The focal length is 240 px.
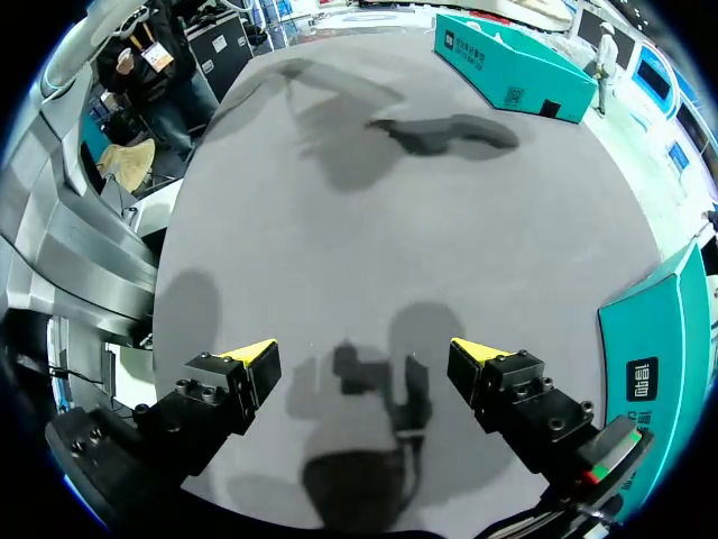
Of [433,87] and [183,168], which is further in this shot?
[183,168]

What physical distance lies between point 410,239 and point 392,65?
485mm

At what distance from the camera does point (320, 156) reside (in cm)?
31.7

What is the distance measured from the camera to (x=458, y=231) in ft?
0.833

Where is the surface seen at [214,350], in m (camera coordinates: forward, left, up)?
(0.220, 0.172, -0.107)

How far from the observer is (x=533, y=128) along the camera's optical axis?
1.068 feet

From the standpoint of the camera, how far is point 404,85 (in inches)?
15.28

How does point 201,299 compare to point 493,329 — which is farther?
point 201,299

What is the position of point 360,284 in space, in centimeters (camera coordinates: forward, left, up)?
(24.0, 0.3, -2.7)

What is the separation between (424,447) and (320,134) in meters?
0.434

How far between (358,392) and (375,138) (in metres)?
0.329

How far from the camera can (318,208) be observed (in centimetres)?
28.1

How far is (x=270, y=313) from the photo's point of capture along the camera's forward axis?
0.235 m

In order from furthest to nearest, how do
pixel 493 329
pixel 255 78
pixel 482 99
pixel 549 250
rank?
pixel 255 78 → pixel 482 99 → pixel 549 250 → pixel 493 329

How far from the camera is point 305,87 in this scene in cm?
41.7

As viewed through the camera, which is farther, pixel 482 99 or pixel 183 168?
pixel 183 168

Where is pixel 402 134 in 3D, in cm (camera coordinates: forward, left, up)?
(32.3, -5.8, 18.8)

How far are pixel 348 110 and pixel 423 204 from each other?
0.773 feet

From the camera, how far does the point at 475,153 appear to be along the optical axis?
11.83 inches

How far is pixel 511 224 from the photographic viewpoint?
252 mm

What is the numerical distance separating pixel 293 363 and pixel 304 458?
108 mm

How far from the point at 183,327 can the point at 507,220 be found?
1.424 feet

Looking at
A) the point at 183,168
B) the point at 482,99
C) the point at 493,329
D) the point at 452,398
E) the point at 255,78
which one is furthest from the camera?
the point at 183,168
